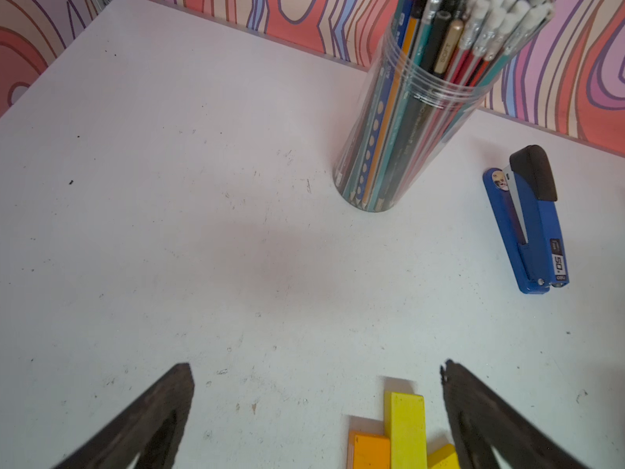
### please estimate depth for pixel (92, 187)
Around 9.6 inches.

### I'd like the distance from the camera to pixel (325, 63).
Around 14.6 inches.

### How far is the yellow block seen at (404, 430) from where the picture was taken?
Around 8.0 inches.

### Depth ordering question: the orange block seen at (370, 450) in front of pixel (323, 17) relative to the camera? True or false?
True.

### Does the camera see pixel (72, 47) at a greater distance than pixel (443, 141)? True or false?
True.

